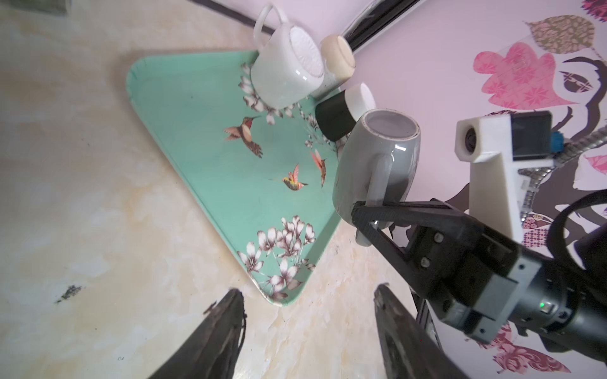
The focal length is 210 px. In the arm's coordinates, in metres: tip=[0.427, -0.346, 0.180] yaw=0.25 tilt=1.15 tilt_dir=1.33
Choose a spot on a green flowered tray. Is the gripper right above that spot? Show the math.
Green flowered tray: at (249, 165)
Spot straight below the gripper: (174, 300)
Error right in the image ≈ 0.051 m
Error up in the image ≈ 0.153 m
Image right, in the arm's axes = (cos(yaw), sin(yaw)) = (cos(0.25), sin(0.25)) = (0.969, 0.247)
Image up, in the arm's axes = (-sin(yaw), cos(yaw)) = (-0.247, 0.969)
Move = error right × image right + error up × image up = 0.051 × (0.969, 0.247) + 0.153 × (-0.247, 0.969) = (0.012, 0.161) m
New position = tip + move = (0.427, -0.346) + (0.012, 0.161) = (0.439, -0.185) m
Distance to move = √(0.012² + 0.161²) = 0.161 m
Lined up (within 0.02 m)? 0.161 ≥ 0.02, so no
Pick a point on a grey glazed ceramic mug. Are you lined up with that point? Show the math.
Grey glazed ceramic mug: at (380, 155)
Spot straight below the gripper: (174, 300)
Error right in the image ≈ 0.074 m
Error up in the image ≈ 0.101 m
Image right, in the arm's axes = (cos(yaw), sin(yaw)) = (cos(0.25), sin(0.25)) = (0.969, 0.247)
Image up, in the arm's axes = (-sin(yaw), cos(yaw)) = (-0.247, 0.969)
Move = error right × image right + error up × image up = 0.074 × (0.969, 0.247) + 0.101 × (-0.247, 0.969) = (0.047, 0.116) m
New position = tip + move = (0.427, -0.346) + (0.047, 0.116) = (0.474, -0.230) m
Distance to move = √(0.047² + 0.116²) = 0.125 m
Lined up (within 0.02 m)? 0.125 ≥ 0.02, so no
